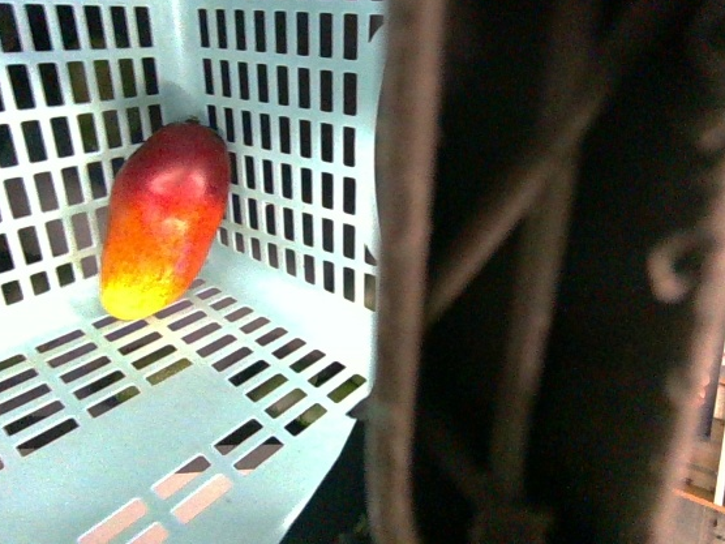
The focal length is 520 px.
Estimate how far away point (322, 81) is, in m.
0.255
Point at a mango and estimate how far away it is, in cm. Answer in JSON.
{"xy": [166, 218], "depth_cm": 27.4}
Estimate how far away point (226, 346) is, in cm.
28.9
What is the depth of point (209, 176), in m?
0.286
